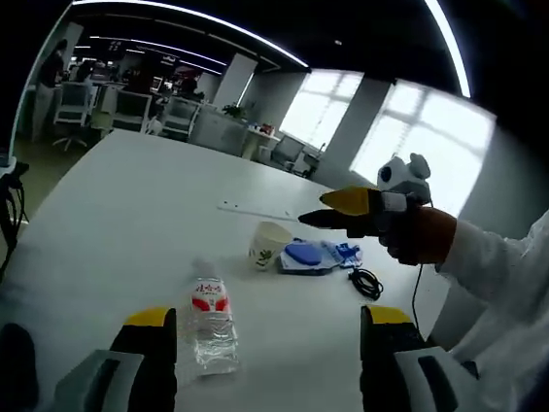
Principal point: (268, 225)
Give me the signed offset of the white power strip from the camera along each of the axes x right, y down, z forward, in centimeters.
[-3.7, -2.7, 63.2]
What are the coordinates, in centimeters, of the white paper cup in a camera-centered frame with axes x right, y down, z forward?
[-0.2, 4.7, 36.5]
